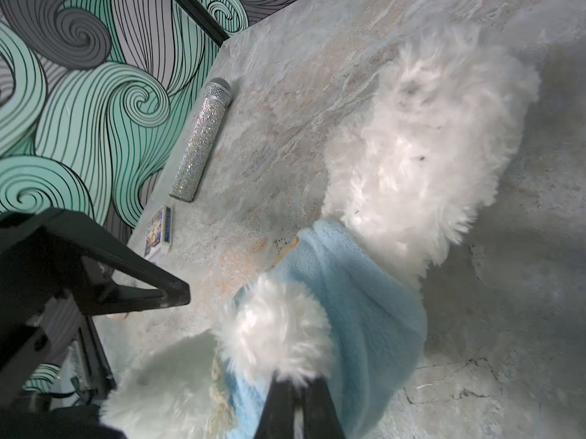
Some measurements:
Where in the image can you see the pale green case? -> Not in frame
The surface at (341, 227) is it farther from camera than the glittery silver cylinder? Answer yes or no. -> No
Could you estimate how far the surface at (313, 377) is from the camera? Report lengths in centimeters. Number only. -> 7.7
